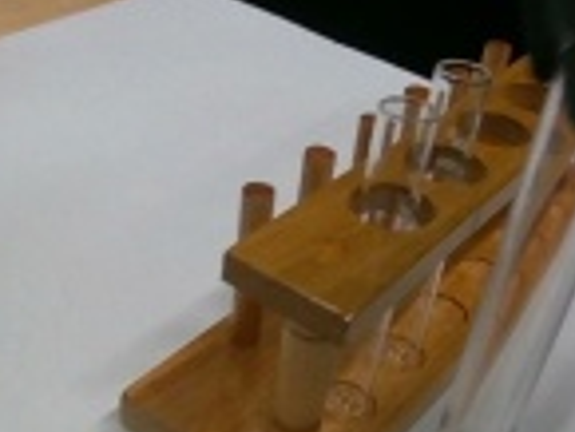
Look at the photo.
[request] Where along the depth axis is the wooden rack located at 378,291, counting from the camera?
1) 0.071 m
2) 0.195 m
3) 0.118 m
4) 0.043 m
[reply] 2) 0.195 m
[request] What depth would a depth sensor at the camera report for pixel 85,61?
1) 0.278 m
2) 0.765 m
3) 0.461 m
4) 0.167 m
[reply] 3) 0.461 m
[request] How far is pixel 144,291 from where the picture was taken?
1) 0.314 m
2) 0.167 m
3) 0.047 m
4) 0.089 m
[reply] 1) 0.314 m
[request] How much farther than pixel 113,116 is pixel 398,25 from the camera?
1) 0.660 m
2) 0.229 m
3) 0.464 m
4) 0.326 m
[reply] 1) 0.660 m
